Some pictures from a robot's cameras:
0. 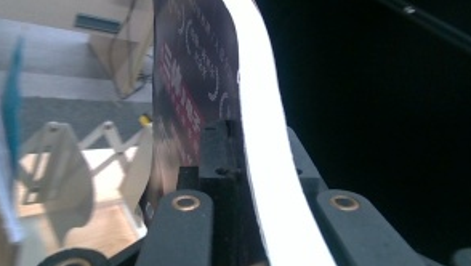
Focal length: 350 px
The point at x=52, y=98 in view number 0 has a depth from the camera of 1.57m.
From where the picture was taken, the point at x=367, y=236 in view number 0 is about 0.06m away.
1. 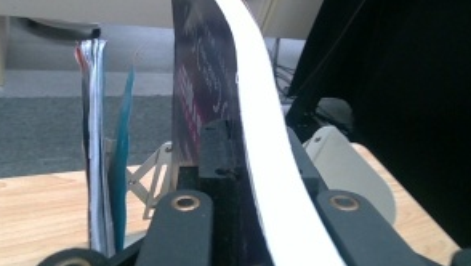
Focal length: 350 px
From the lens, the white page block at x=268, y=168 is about 0.07m away.
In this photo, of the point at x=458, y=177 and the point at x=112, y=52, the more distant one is the point at x=112, y=52.
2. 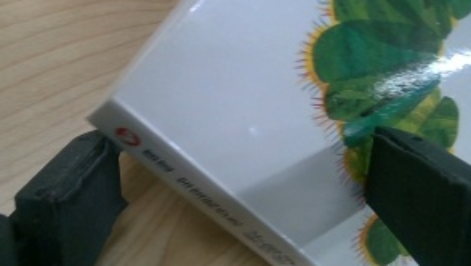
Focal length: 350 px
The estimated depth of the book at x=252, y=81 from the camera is 0.08m.
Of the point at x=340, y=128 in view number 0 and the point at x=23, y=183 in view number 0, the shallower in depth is the point at x=23, y=183 in view number 0.
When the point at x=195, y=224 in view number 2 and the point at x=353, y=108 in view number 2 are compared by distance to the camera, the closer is the point at x=353, y=108 in view number 2.
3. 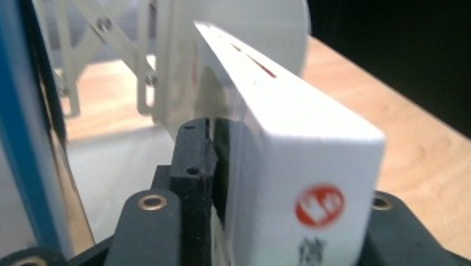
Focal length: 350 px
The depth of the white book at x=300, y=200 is 0.06m.
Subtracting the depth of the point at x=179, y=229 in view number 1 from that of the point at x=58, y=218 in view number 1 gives 0.36m.
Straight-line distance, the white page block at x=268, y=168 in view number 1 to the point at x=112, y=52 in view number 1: 1.95m.
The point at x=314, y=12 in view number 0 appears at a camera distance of 1.53m.
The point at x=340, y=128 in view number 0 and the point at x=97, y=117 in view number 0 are 1.11m apart.
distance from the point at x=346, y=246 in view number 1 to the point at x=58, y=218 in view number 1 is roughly 0.44m
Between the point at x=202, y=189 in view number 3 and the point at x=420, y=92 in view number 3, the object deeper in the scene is the point at x=420, y=92 in view number 3.
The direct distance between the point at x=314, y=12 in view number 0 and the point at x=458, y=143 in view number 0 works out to 0.77m.
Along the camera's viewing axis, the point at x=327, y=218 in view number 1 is 0.07m out.
